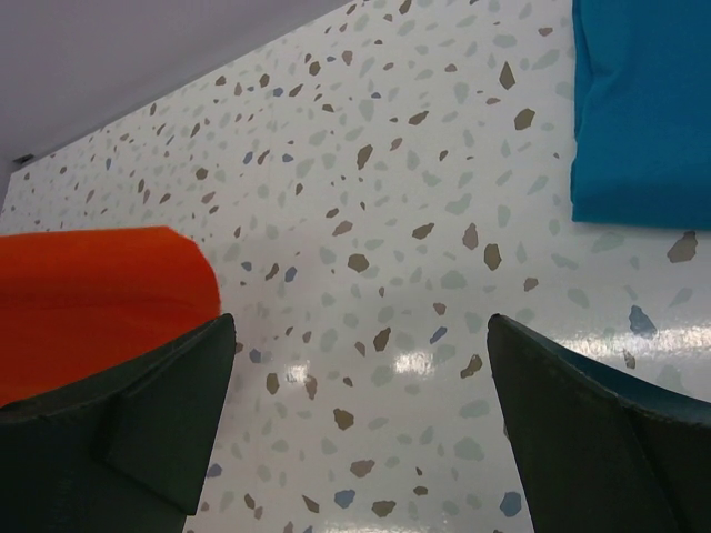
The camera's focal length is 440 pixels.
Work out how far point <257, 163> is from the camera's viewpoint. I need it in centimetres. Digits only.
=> 46.8
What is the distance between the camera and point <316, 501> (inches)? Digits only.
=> 13.2
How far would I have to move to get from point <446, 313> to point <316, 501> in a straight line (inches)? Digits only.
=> 6.9
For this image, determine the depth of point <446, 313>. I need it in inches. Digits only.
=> 12.8
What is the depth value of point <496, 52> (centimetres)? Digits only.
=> 36.5
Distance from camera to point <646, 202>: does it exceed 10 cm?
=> Yep.
